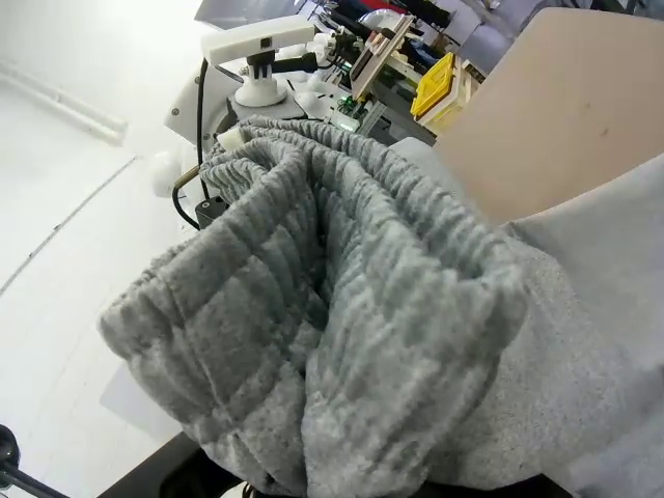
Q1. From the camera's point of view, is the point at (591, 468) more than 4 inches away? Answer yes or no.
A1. yes

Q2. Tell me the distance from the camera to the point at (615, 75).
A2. 12.4 inches

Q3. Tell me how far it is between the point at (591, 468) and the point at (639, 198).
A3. 8.8 inches

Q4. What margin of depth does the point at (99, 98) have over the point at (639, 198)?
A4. 137.8 inches

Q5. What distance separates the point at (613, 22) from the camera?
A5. 12.9 inches

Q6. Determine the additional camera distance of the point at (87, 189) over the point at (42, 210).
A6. 19.2 inches

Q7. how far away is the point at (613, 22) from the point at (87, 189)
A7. 177.6 inches

